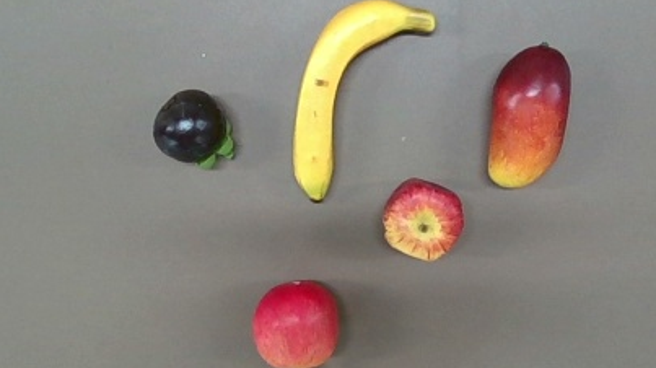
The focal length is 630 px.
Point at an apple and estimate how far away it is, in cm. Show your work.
Location: (424, 220)
Edges: (385, 205), (459, 235)
Span in pixels = √((459 − 385)² + (235 − 205)²) = 80 px
Real span ≈ 6.6 cm
Distance = focal length × real span / span in pixels = 630 × 6.6 / 80 = 52.0 cm
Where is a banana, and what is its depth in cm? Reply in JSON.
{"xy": [329, 88], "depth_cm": 53.1}
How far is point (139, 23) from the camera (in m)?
0.561
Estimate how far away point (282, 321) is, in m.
0.536
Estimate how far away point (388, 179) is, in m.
0.576
